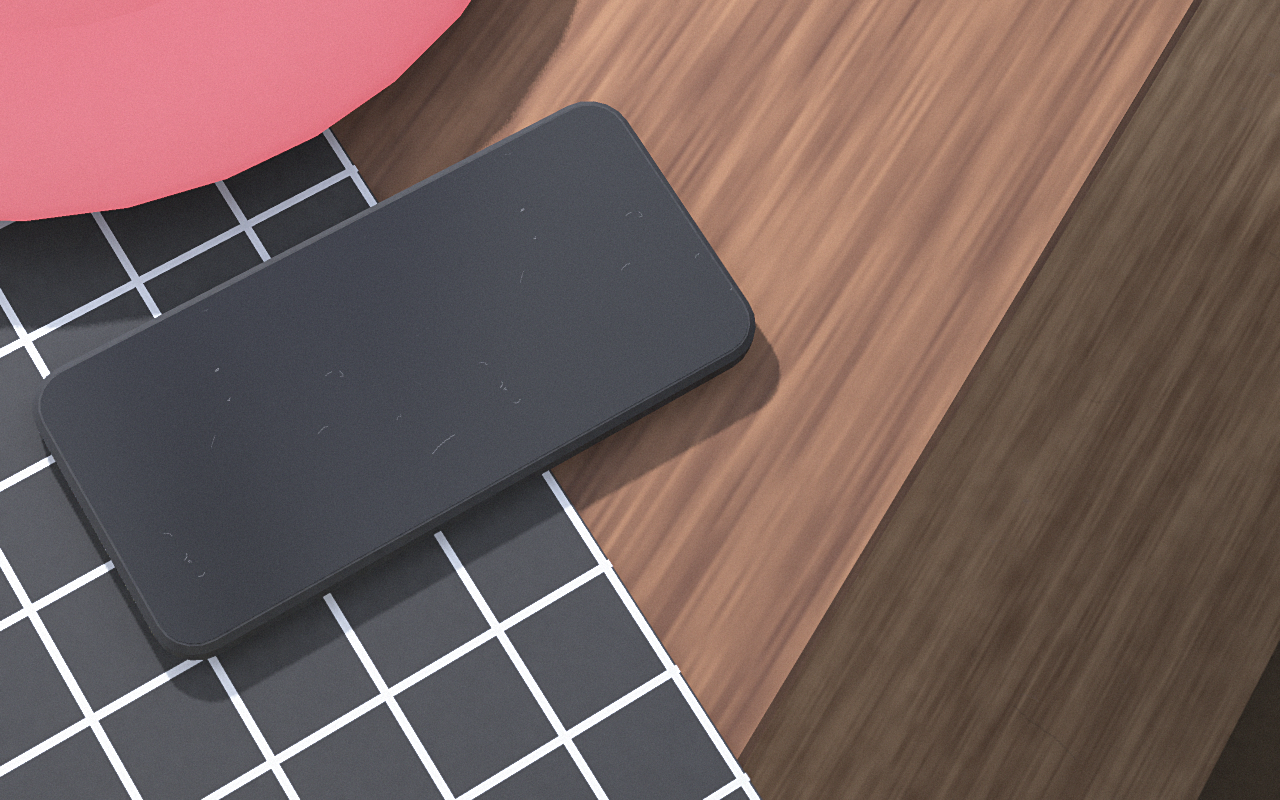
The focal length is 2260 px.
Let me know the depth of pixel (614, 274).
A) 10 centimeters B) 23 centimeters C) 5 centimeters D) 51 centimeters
D
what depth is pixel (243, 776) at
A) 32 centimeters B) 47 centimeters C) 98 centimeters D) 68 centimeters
B
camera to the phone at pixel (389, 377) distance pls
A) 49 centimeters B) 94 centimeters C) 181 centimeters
A
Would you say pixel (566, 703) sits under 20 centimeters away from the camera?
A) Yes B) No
B
